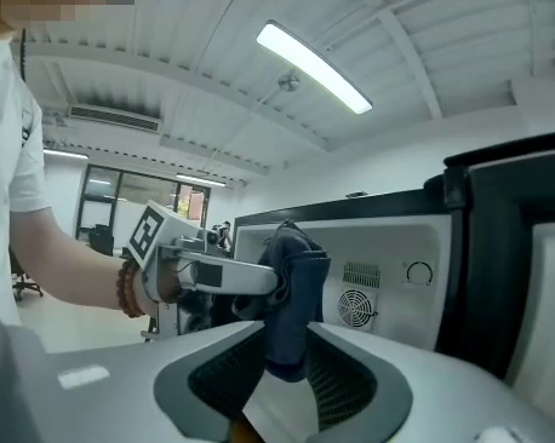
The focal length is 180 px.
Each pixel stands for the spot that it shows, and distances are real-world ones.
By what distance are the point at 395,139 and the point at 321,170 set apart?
4.134 ft

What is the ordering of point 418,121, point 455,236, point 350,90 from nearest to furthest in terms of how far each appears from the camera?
point 455,236 < point 350,90 < point 418,121

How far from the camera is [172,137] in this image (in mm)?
3119

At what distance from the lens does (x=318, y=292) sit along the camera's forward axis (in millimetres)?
137

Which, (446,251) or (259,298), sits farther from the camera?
(259,298)

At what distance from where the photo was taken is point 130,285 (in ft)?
0.573

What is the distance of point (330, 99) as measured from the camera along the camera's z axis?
1.978 m

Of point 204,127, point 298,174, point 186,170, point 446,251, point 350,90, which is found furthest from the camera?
point 186,170

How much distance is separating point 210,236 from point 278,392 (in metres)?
0.430

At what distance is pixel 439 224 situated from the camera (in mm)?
107

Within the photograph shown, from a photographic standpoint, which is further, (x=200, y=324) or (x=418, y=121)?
(x=418, y=121)

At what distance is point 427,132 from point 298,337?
2.569m

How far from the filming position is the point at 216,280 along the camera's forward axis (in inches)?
5.84

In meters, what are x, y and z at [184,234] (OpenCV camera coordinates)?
(-0.105, 0.014, 0.196)

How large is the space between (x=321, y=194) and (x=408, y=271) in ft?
8.835

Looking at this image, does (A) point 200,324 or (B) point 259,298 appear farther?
(A) point 200,324

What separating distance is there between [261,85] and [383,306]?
239.5 centimetres

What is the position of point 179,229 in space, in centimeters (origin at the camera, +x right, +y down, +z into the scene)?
(-10.7, 0.8, 18.9)

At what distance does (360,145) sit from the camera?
7.929ft

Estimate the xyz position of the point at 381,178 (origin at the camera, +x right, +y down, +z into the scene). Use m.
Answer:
(1.297, -0.558, 2.093)

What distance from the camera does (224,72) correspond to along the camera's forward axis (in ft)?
5.567

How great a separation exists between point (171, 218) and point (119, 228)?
4923 mm

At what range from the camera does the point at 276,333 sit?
0.132m
